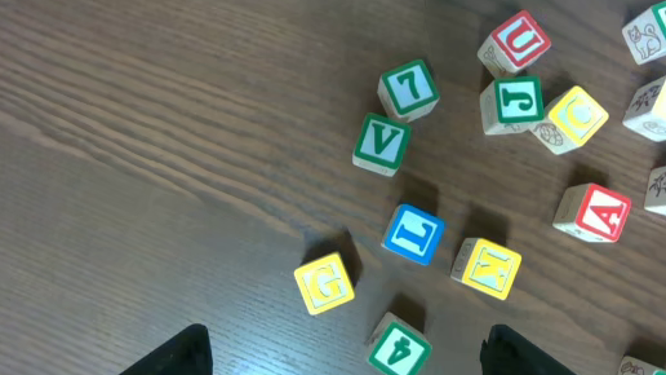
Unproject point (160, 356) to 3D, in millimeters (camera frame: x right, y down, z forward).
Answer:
(-31, 31, 76)

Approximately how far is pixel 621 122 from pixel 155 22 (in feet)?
1.132

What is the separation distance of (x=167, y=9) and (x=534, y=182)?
294 mm

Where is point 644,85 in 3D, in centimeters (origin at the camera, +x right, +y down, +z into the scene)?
(21.8, -7.1, 28.7)

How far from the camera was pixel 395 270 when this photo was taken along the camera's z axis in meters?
0.286

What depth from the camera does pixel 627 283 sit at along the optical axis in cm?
28.0

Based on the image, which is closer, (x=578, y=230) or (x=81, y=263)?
(x=578, y=230)

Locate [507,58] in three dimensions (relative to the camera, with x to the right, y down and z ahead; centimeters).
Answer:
(11.4, -8.3, 27.1)

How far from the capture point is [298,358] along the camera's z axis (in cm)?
28.2

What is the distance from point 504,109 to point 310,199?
141 mm

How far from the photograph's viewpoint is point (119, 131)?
30.4 centimetres

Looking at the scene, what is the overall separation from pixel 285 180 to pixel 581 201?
19.5cm

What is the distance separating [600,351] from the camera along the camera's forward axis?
27.6 cm

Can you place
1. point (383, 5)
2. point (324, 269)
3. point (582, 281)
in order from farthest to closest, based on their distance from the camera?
1. point (383, 5)
2. point (582, 281)
3. point (324, 269)

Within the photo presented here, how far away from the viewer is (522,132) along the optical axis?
295mm

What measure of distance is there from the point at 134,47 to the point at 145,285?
17.2cm

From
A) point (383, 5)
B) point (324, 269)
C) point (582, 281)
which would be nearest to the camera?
point (324, 269)

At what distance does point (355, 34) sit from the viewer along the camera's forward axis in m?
0.308

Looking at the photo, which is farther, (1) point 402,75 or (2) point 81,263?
(2) point 81,263

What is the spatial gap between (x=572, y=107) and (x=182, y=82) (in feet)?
0.874

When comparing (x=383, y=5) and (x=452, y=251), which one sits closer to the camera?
(x=452, y=251)

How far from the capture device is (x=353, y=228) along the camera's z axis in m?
0.291

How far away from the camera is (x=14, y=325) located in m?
0.290
